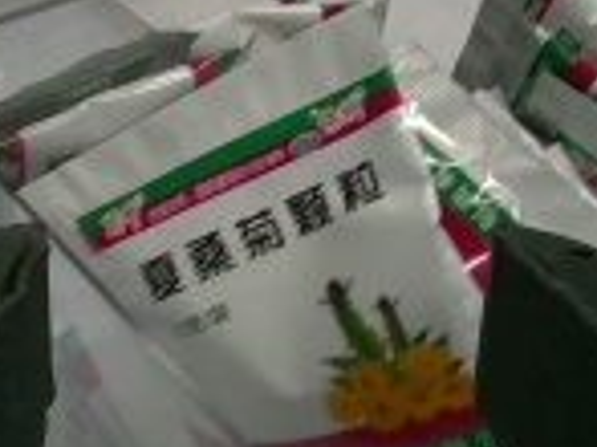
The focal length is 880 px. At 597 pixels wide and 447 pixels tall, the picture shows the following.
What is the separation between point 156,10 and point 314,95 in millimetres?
82

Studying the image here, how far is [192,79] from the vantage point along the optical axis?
0.206 metres

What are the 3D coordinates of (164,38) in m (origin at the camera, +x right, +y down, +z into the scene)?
(-0.032, -0.044, 0.208)

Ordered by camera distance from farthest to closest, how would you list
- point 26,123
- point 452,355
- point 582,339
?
point 26,123
point 452,355
point 582,339

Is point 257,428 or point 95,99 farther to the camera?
point 95,99

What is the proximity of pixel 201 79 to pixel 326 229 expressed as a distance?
80 millimetres

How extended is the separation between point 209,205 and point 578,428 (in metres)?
0.076

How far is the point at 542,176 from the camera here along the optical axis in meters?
0.164

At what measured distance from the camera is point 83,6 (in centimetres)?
18.8

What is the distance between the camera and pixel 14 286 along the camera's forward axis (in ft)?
0.281

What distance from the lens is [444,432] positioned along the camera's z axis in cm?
14.2

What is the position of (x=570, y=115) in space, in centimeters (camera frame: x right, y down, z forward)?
(5.9, -2.4, 20.5)

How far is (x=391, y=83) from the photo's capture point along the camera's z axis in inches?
5.42

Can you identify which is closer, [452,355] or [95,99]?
[452,355]

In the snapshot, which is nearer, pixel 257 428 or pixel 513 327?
pixel 513 327

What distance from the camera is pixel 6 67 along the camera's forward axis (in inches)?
7.10

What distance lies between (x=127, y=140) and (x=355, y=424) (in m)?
0.060

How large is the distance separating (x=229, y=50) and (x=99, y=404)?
99 mm

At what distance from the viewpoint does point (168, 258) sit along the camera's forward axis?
146 mm

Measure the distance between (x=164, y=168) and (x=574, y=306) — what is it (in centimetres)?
7.9

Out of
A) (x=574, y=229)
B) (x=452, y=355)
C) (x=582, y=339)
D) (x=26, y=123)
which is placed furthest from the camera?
(x=26, y=123)

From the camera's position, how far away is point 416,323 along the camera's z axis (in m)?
0.137

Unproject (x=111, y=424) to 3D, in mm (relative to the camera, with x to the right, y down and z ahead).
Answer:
(-36, 39, 167)
